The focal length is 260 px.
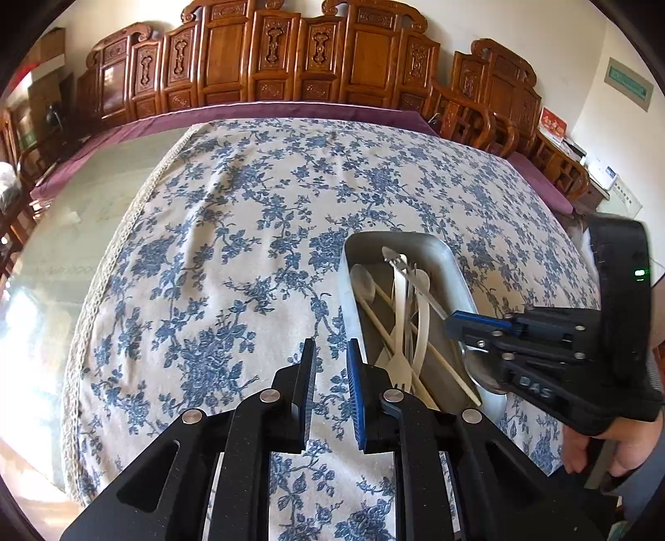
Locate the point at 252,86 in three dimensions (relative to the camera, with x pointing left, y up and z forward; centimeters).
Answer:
(38.2, 94.5, 91.6)

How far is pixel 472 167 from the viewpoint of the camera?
53.7 centimetres

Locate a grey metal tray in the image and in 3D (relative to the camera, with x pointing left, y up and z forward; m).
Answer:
(455, 271), at (-0.132, 0.013, 0.251)

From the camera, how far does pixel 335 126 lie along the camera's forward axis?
54.3cm

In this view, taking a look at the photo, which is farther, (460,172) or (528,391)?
(460,172)

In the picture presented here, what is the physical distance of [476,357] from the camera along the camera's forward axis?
160mm

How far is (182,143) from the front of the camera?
0.439 m

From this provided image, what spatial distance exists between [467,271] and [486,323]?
0.591ft

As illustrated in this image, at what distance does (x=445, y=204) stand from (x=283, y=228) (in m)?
0.281

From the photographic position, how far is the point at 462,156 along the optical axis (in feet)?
1.869

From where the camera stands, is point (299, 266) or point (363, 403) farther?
point (299, 266)

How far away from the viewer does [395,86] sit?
968 mm

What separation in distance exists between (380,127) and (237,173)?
42.2 centimetres

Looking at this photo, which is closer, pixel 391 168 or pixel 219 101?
pixel 391 168

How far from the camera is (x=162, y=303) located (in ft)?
0.774

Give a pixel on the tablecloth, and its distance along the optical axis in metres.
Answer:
[249,233], 0.309 metres

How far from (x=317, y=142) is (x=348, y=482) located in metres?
0.557

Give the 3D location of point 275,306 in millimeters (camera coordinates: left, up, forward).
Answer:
(58, -24, 257)

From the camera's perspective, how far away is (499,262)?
0.344 metres
